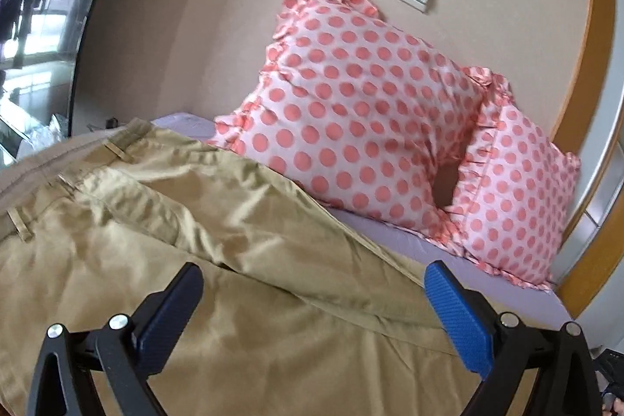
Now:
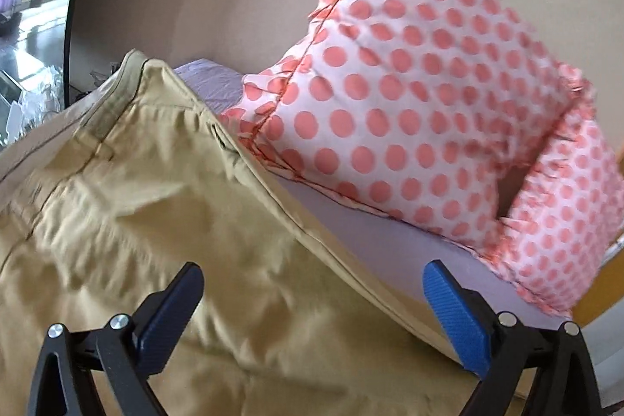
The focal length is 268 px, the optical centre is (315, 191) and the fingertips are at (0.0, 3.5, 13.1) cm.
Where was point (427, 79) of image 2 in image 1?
[345, 100]
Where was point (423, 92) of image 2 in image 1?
[343, 110]
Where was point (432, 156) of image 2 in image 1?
[358, 155]
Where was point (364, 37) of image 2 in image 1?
[296, 79]
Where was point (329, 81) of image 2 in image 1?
[274, 111]
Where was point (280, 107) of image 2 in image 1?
[242, 134]
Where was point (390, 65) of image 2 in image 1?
[316, 95]
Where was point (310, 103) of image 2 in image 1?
[262, 128]
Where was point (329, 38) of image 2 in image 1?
[273, 83]
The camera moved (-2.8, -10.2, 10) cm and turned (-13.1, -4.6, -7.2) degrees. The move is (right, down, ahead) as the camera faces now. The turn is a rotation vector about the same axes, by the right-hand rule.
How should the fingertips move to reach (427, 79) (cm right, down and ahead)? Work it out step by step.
In image 1: (345, 100)
Lens distortion: too large to triangulate
Depth by eye: about 28.6 cm
Right of the camera: about 13.8 cm
Down from the camera: about -13.7 cm
Offset = (right, down, depth) - fingertips = (13.8, -13.7, 28.6) - (0.0, 3.5, 13.1) = (13.8, -17.2, 15.5) cm
Between the fingers? no
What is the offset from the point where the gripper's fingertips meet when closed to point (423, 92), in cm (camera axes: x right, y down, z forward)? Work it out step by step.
In image 1: (343, 110)
Lens distortion: too large to triangulate
Depth by eye: about 28.7 cm
Right of the camera: about 13.0 cm
Down from the camera: about -11.9 cm
Offset = (right, down, depth) - fingertips = (13.0, -11.9, 28.7) - (0.0, 3.5, 13.1) = (13.0, -15.4, 15.6) cm
Between the fingers? no
